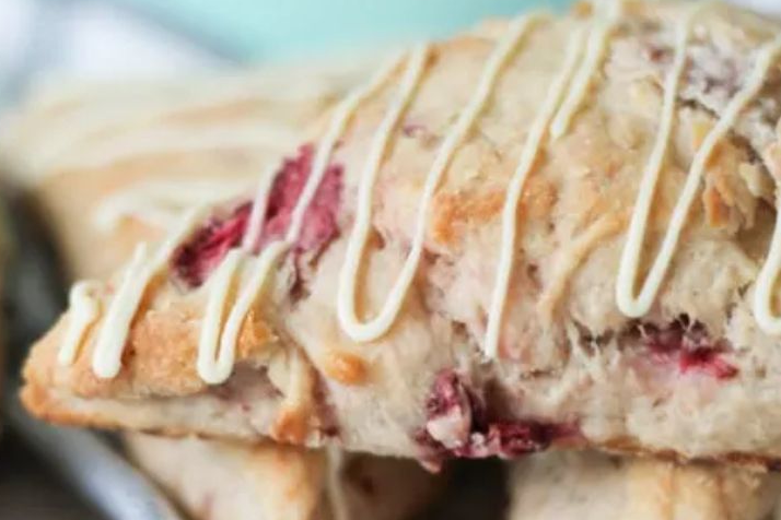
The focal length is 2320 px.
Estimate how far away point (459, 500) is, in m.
0.284
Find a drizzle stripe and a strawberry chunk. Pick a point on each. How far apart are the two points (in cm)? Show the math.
Drizzle stripe: at (520, 188), depth ≈ 24.0 cm
Strawberry chunk: at (274, 224), depth ≈ 25.4 cm
Difference across the image ≈ 2.5 cm
Depth difference = 25.4 - 24.0 = 1.4 cm
Distance = √(difference across the image² + depth difference²) = √(2.5² + 1.4²) = 2.9 cm
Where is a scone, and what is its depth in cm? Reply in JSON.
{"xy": [132, 203], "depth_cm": 29.1}
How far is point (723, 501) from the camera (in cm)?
24.7
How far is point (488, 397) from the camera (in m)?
0.241
